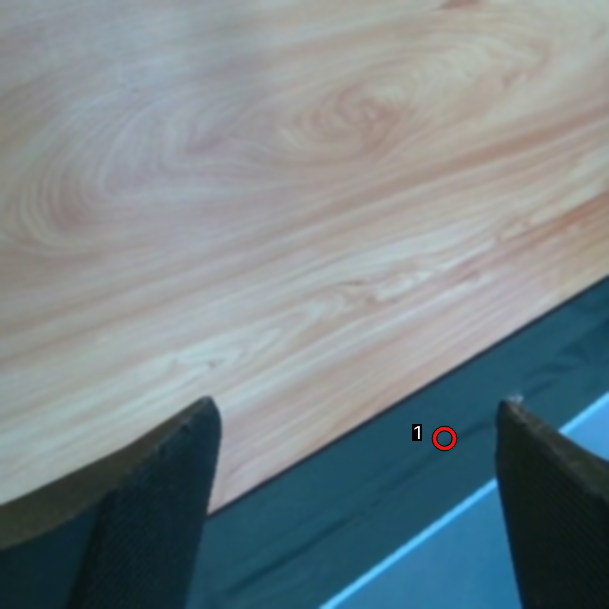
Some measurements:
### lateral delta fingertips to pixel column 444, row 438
0.055 m right

